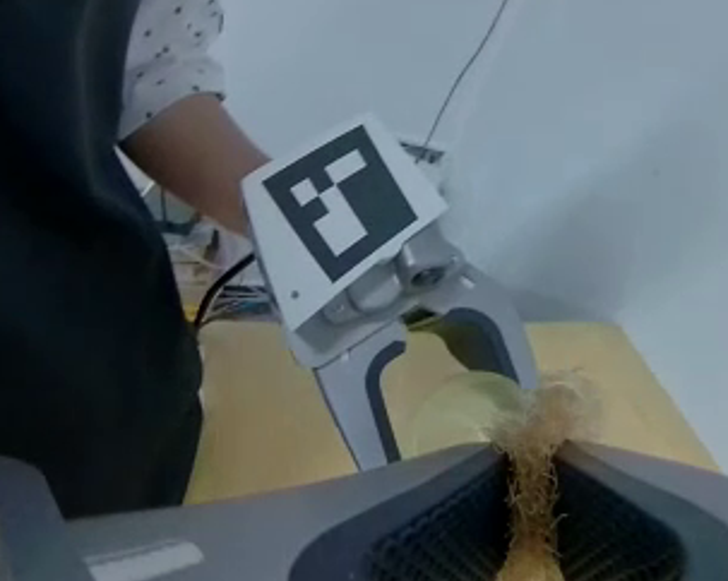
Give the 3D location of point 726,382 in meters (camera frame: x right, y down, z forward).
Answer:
(0.485, 0.150, 0.329)

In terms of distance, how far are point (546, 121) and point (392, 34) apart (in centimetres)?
46.5

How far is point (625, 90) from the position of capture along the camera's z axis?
498 millimetres

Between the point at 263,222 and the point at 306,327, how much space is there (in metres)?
0.058

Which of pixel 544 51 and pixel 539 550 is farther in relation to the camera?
pixel 544 51

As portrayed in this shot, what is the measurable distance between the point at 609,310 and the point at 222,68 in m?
1.055

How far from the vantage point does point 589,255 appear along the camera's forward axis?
1.985 feet

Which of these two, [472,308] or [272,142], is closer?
[472,308]

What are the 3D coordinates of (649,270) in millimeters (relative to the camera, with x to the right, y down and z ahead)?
(458, -29, 466)

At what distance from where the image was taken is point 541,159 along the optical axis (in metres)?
0.750

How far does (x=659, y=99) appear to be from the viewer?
42.7 centimetres

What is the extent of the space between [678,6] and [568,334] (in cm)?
64.5

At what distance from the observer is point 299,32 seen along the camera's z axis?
85.2 cm

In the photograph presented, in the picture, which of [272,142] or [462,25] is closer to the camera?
[462,25]

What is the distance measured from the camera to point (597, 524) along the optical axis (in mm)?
70

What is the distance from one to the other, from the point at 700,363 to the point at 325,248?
1.816 ft

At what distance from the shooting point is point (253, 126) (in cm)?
101.2

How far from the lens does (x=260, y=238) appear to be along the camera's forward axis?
156mm

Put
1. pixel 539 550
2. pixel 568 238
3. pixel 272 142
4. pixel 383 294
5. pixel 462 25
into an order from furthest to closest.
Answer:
pixel 272 142 → pixel 462 25 → pixel 568 238 → pixel 383 294 → pixel 539 550

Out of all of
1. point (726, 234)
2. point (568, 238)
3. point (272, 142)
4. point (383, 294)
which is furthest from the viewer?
point (272, 142)

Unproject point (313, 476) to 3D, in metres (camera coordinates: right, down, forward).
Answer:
(-0.053, 0.162, 0.327)

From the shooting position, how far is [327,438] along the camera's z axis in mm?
356

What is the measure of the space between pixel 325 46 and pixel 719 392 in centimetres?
113.3
